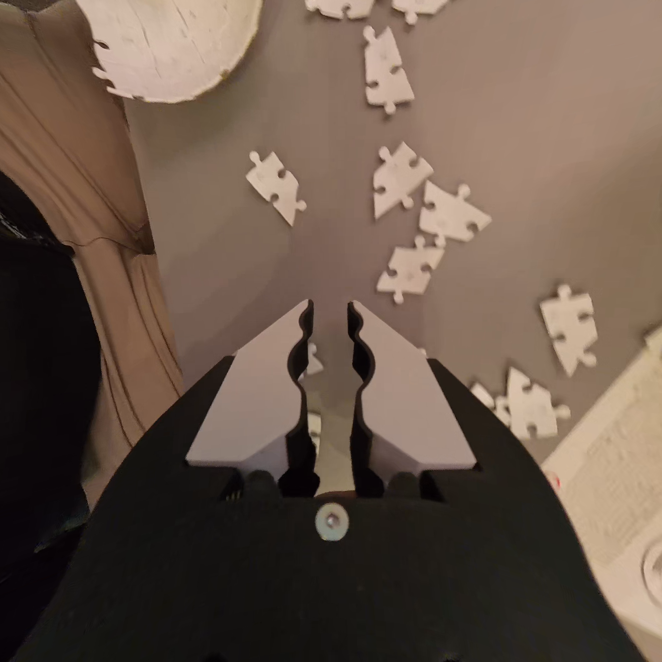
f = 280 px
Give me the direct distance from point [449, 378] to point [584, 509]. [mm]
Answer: 156 mm
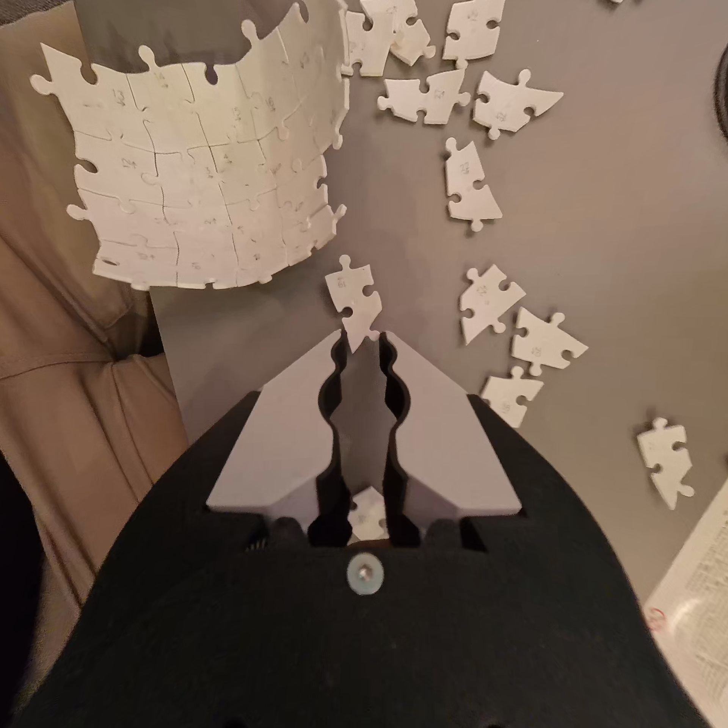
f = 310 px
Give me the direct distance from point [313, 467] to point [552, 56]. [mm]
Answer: 228 mm
